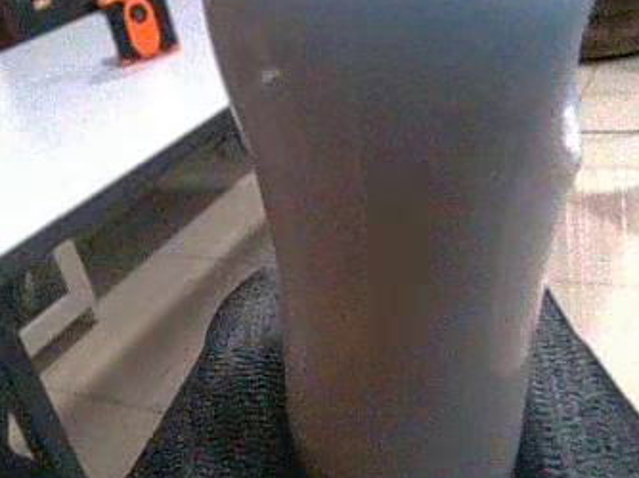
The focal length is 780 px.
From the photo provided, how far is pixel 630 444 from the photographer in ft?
0.204

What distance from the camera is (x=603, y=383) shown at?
2.65 inches

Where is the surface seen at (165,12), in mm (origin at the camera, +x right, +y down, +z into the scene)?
(-179, -262, 908)

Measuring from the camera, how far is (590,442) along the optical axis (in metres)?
0.062

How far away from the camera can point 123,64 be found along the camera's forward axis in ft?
2.957

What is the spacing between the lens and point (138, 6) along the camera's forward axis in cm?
89.7

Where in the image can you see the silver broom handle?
[402, 176]

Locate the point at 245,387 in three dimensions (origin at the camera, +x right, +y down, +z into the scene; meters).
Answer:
(-0.006, 0.012, 0.065)

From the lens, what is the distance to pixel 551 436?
6.2cm

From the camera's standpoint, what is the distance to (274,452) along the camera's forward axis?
6.1 centimetres

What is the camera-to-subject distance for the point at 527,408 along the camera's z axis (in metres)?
0.065
